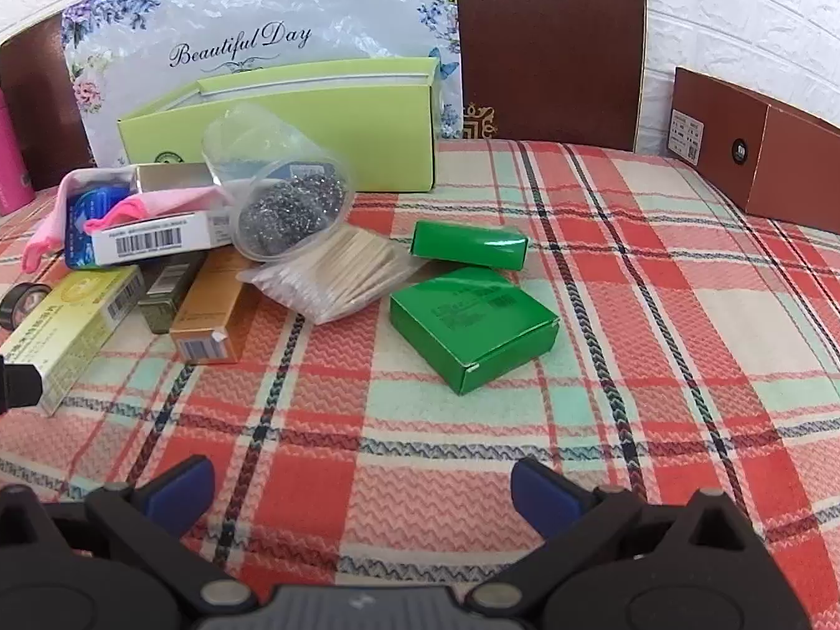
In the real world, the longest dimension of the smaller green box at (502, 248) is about 5.9 cm.
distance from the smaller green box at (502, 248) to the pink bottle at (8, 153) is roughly 65.5 cm
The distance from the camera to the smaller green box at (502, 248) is 22.7 cm.
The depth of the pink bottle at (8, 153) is 46.5 cm.
